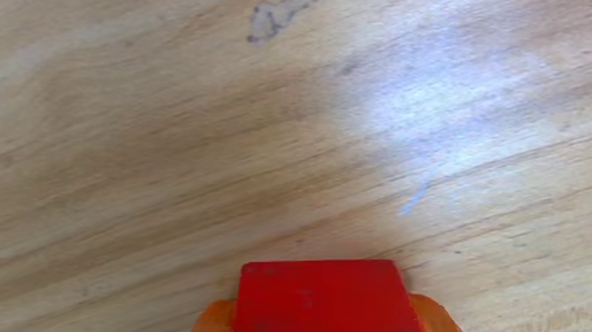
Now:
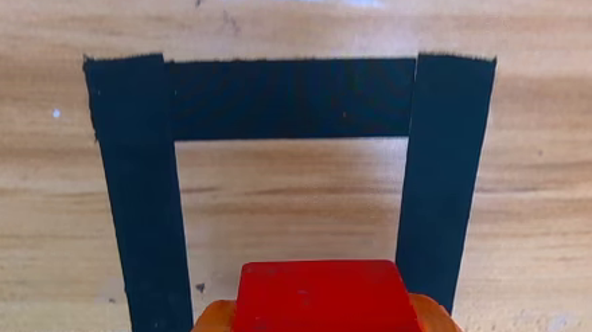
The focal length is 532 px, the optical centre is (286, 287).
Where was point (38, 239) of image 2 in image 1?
[570, 198]
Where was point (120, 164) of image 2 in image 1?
out of view
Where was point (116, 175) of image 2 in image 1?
out of view
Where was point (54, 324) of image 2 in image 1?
[575, 295]
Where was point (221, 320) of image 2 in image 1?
on the gripper
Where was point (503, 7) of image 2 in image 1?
out of view
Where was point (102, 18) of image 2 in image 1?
out of view
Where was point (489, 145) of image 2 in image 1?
out of view
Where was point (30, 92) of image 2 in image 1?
[586, 15]
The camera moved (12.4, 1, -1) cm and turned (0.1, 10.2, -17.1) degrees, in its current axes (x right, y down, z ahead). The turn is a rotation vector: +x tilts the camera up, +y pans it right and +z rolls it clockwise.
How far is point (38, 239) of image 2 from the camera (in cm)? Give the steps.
Same point in image 1: (570, 198)
Lens distortion: small
Without the rotation = (570, 198) rotated by (-0.1, -10.2, 17.1) degrees = (471, 273)
Shift in x = 471 - 38 = 433 px
Pixels from centre = 471 - 286 = 185 px
Depth = (focal length * move right - pixels from centre * move ahead) / shift = (532 * 12.4 - 185 * (-1)) / 433 = (6596.8 - (-185)) / 433 = 6781.8 / 433 = 15.7 cm
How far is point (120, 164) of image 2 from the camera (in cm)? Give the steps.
Same point in image 1: out of view, so can't triangulate
Estimated depth: about 14.4 cm
